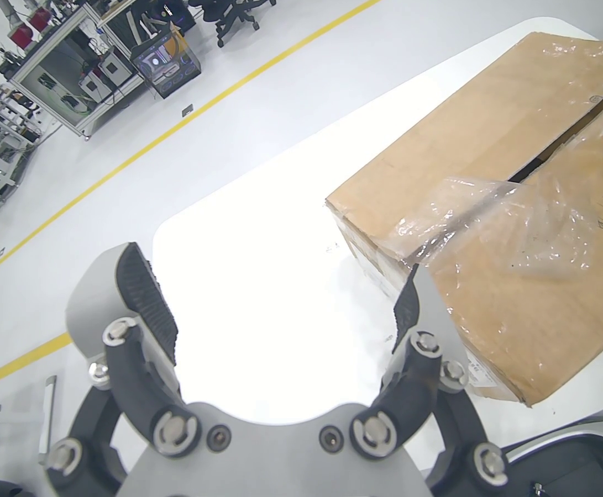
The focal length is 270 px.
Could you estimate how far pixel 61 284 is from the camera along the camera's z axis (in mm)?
1762

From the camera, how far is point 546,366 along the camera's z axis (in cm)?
17.4

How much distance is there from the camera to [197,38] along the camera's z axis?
112.98 inches

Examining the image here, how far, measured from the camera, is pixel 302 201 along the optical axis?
0.516m

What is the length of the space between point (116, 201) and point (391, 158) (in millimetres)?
2309

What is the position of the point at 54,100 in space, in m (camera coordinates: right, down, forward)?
(-2.659, -1.614, 2.488)

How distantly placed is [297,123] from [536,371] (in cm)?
164.7

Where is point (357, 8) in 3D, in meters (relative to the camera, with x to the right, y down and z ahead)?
(0.423, -1.803, 1.948)

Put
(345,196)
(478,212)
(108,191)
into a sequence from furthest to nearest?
(108,191)
(345,196)
(478,212)

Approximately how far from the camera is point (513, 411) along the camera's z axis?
290mm

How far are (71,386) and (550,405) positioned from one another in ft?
6.523

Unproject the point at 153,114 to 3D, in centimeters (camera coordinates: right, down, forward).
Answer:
(-141.9, -129.8, 239.9)

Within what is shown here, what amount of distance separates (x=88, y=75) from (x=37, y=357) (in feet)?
8.955

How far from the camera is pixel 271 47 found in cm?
212.9

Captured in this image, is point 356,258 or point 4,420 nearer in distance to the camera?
point 356,258

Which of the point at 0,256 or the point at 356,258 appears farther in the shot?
the point at 0,256

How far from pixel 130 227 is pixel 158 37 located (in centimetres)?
177.4

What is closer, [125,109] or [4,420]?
[4,420]

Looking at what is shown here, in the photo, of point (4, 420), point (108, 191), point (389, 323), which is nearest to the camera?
point (389, 323)

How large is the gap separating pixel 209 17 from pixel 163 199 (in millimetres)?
2089

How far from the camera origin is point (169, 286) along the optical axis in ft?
1.785

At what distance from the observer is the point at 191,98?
225.1cm

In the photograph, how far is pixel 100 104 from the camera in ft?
8.613
